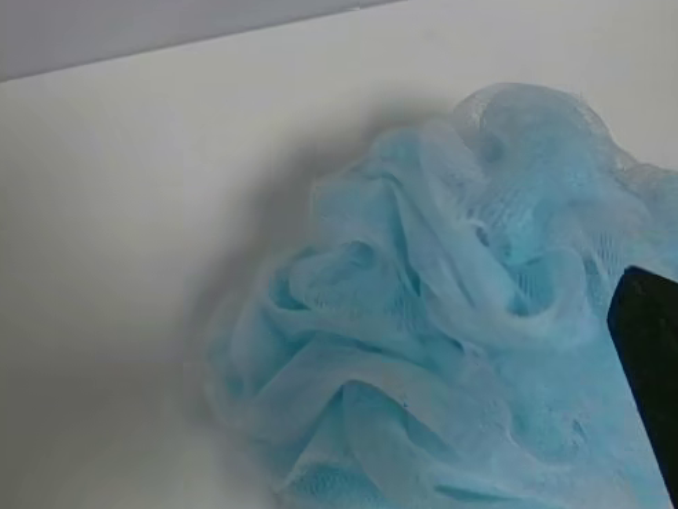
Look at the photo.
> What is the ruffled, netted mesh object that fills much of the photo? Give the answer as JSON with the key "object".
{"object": "bath pouf"}
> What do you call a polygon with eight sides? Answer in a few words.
An octagon
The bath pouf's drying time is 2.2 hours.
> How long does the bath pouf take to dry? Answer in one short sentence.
The bath pouf takes 2.2 hours to dry.
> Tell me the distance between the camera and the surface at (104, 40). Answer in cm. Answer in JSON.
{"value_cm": 31.9}
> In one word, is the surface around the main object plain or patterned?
Plain
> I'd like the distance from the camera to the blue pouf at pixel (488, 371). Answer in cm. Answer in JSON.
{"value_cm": 19.4}
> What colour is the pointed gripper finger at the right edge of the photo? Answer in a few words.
Black
